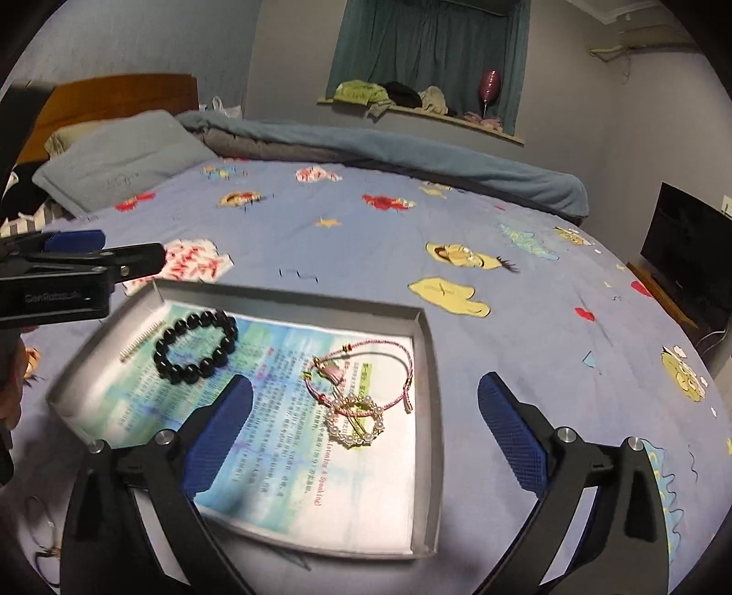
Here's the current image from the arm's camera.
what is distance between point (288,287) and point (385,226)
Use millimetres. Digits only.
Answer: 260
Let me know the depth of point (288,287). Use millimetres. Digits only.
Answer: 313
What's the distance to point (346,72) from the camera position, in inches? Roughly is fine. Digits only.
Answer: 67
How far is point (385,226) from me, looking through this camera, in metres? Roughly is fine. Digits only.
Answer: 0.51
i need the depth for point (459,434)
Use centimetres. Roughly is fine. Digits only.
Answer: 18
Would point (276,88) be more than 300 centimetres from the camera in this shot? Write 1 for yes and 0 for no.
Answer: 0
